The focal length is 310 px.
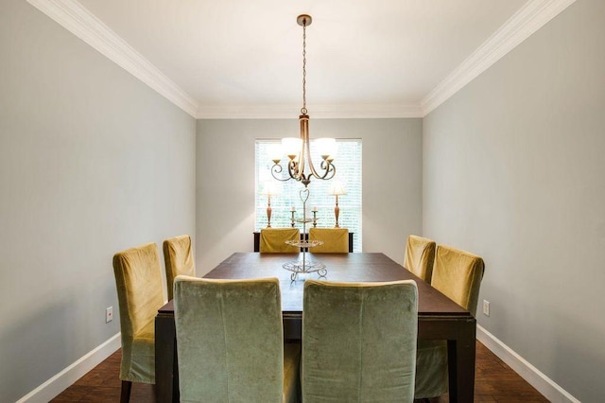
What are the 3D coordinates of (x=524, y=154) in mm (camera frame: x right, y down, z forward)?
(1604, -339, 2227)

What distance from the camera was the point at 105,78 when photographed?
2.47 meters

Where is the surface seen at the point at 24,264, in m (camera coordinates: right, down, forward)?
(-1.62, 0.37, 1.79)

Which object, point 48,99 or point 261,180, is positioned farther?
point 261,180

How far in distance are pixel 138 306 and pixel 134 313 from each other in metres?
0.05

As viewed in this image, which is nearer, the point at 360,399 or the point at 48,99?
the point at 360,399

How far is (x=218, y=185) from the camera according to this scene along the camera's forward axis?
4324 millimetres

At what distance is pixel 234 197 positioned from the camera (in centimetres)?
432

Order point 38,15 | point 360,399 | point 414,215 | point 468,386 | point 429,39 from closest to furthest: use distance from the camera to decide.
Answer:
point 360,399 < point 468,386 < point 38,15 < point 429,39 < point 414,215

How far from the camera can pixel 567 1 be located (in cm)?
184

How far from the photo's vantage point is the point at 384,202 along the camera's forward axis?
4258 millimetres

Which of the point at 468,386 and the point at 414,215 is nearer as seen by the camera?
the point at 468,386

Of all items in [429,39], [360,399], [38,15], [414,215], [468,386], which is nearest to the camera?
[360,399]

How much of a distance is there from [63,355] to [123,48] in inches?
93.8

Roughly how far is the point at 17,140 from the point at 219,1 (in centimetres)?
147

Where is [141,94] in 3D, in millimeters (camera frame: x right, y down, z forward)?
(-1563, -1040, 2982)

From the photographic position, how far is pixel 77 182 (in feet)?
7.15

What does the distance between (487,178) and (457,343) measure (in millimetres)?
1777

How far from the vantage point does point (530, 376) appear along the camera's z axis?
6.96 feet

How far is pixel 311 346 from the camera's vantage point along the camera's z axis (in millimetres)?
1213

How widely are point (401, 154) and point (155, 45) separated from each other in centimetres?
316

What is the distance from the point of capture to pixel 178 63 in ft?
9.77

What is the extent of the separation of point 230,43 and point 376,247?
3045 mm
